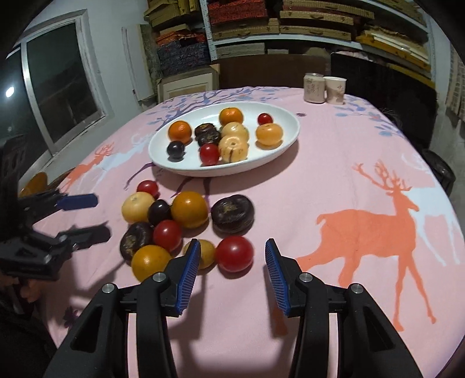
<question>Turn the picture a full 360 degrees. Is the orange fruit at (149, 260) now to the right or left of the red tomato at (234, 251)?</question>
<answer>left</answer>
<question>If I put my fingers on the left side of the dark fruit at (233, 213), from the camera's view, are they between the dark fruit at (233, 213) and the orange fruit at (149, 260)?</question>
<answer>yes</answer>
